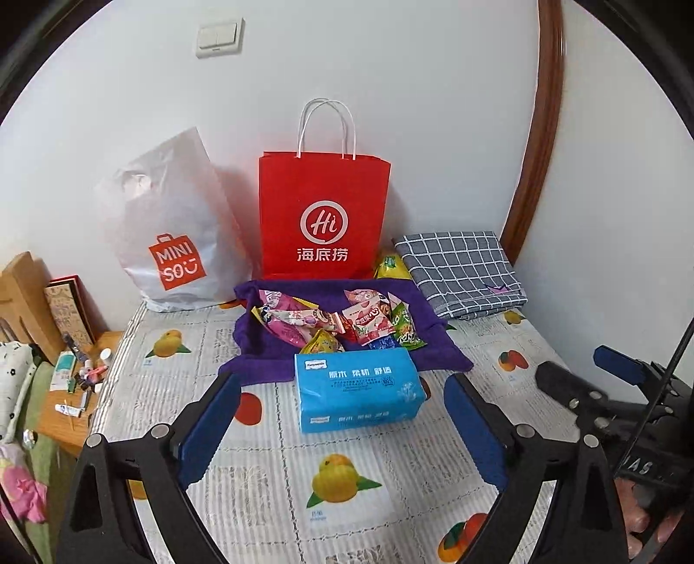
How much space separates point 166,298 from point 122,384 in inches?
7.23

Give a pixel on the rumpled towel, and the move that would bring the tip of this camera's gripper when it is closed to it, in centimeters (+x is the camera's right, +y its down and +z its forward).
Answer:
(427, 334), offset (15.1, 2.4, 32.7)

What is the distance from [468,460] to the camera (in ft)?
0.90

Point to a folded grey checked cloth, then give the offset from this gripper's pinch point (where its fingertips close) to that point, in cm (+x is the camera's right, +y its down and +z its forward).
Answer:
(460, 271), offset (28.1, -10.6, 46.3)

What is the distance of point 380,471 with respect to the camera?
267 mm

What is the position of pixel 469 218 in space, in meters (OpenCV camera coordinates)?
(0.344, -0.227, 0.643)

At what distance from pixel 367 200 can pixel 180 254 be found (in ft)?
1.11

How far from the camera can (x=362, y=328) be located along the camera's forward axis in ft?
1.41

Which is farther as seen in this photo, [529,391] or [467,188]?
[467,188]

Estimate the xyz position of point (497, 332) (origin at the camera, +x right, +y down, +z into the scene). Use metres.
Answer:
(0.331, 0.066, 0.500)

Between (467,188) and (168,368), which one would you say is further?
(467,188)

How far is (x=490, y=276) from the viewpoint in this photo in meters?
0.61

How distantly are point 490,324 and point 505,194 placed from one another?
0.39m

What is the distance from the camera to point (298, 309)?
1.347 feet

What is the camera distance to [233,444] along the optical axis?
272 millimetres

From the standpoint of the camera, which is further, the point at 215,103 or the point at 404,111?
the point at 404,111

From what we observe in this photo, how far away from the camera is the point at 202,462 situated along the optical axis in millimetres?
69

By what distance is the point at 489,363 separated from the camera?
1.384 ft

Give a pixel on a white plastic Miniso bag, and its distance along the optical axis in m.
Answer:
(171, 234), 0.357 m

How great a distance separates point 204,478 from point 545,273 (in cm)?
87.3
